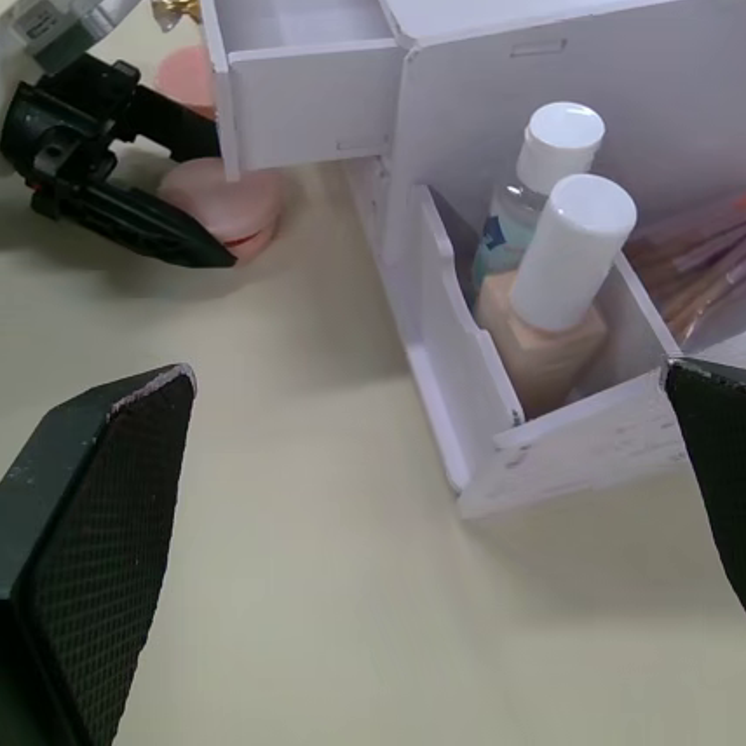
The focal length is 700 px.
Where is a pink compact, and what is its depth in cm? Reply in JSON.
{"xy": [239, 213], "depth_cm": 31.0}
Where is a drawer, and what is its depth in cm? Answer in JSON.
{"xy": [305, 53], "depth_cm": 22.2}
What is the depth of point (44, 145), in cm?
28.0
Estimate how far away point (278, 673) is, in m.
0.227
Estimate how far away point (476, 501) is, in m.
0.246
